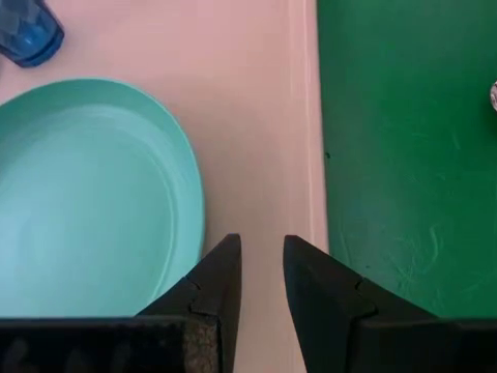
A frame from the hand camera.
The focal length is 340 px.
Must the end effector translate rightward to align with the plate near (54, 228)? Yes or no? No
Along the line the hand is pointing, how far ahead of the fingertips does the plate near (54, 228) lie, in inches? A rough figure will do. 6 inches
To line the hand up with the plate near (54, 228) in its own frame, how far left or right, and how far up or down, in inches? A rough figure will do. 6 inches to the left, 3 inches down
